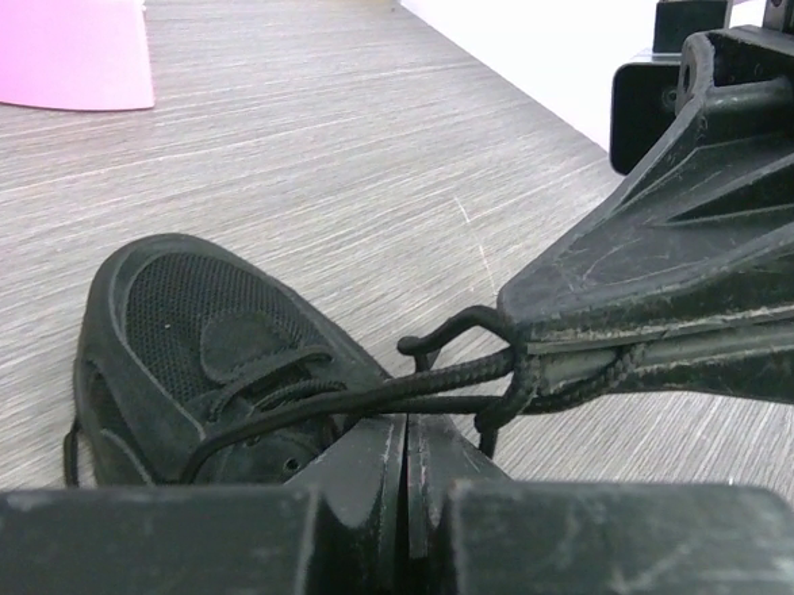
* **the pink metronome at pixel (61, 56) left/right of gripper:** Left
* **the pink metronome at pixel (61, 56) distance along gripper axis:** 24.2 cm
